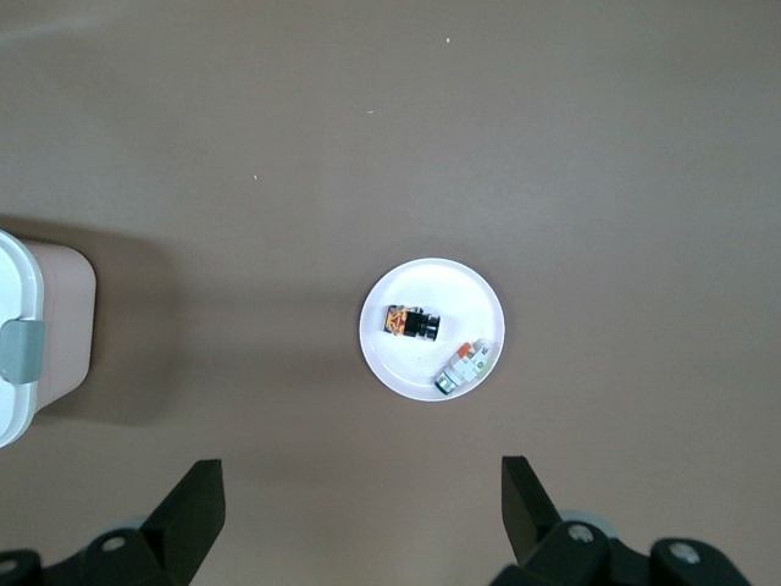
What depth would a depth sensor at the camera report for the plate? Approximately 612 millimeters.
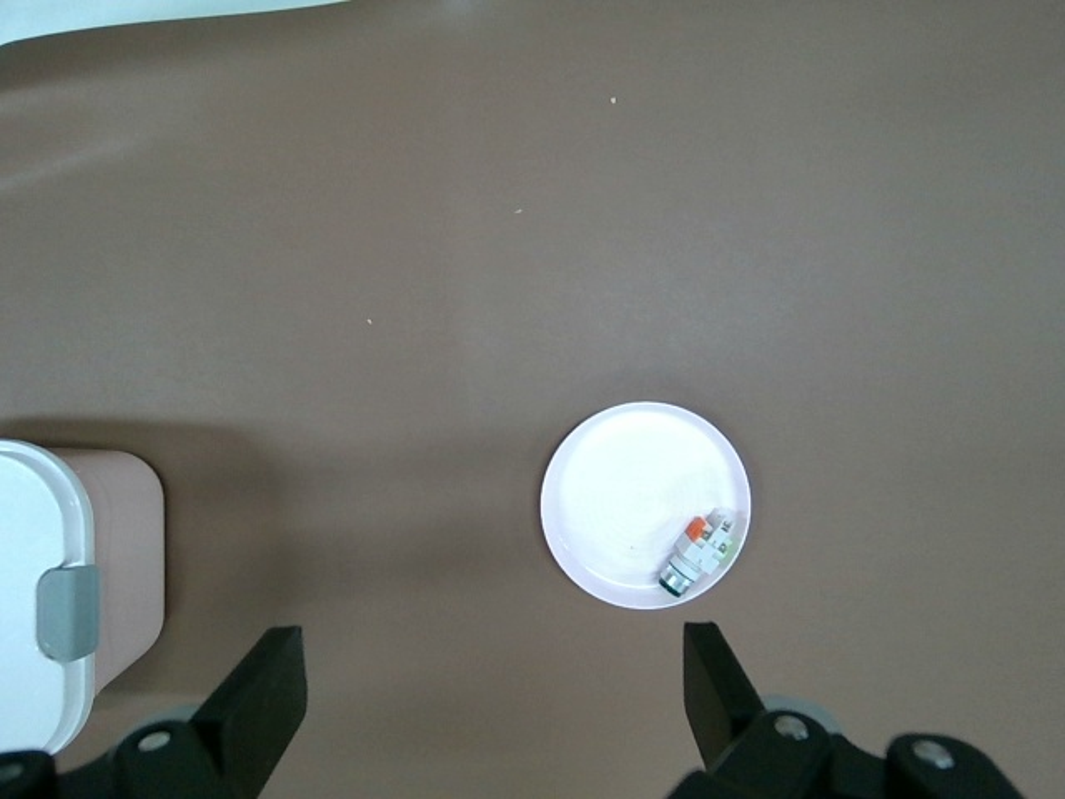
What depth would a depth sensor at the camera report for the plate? Approximately 582 millimeters.
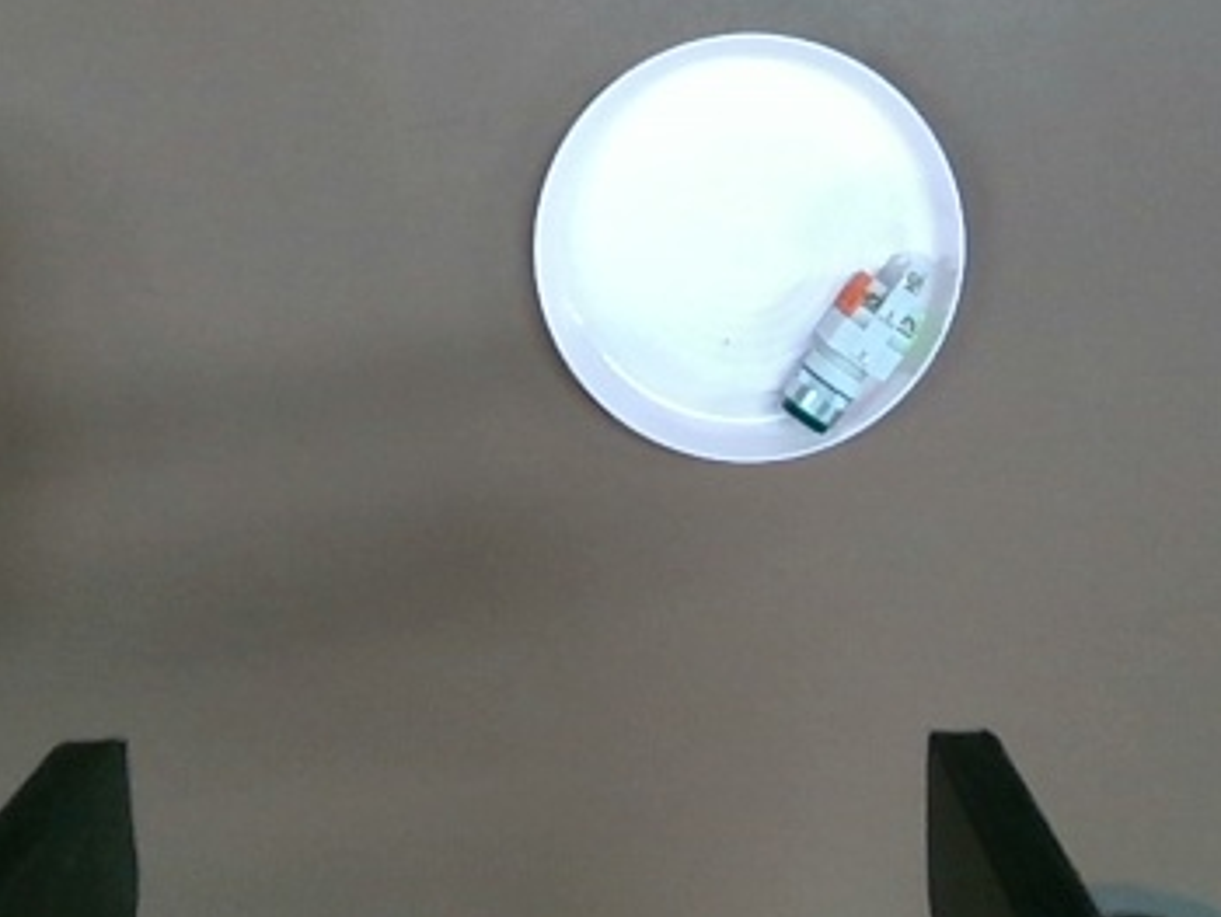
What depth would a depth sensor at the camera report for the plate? Approximately 592 millimeters.
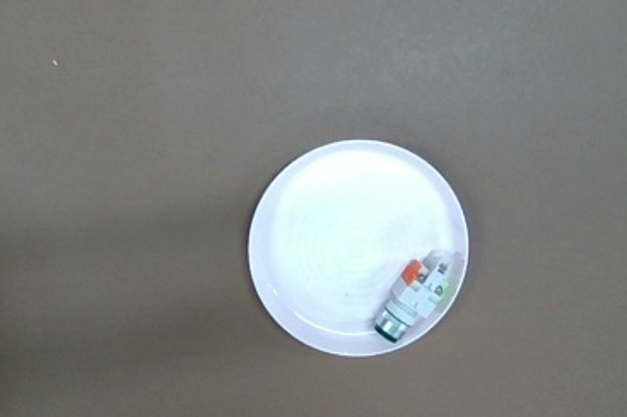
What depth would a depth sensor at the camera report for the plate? Approximately 566 millimeters.
